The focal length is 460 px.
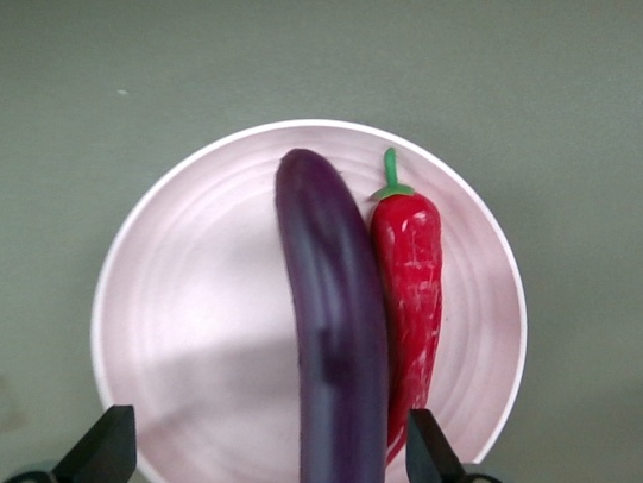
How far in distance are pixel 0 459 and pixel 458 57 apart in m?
0.309

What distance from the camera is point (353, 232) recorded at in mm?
193

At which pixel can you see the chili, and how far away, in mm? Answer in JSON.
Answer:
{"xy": [408, 298], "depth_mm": 200}

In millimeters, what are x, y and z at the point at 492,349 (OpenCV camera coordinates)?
(82, 52, 223)

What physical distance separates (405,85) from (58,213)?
183mm

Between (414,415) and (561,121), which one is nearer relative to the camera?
(414,415)

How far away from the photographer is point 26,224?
221 mm

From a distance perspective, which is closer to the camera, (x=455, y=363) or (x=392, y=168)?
(x=392, y=168)

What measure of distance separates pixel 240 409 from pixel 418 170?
14.5cm

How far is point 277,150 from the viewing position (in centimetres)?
21.1

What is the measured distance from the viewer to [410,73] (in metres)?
0.229

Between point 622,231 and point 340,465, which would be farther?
point 622,231

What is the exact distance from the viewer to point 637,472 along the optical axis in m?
0.252

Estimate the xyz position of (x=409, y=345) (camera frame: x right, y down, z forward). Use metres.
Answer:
(0.038, 0.045, 0.202)

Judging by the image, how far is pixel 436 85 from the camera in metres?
0.230

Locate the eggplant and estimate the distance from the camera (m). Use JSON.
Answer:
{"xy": [333, 345], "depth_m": 0.181}

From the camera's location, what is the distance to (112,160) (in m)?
0.221

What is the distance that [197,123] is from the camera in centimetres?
22.3
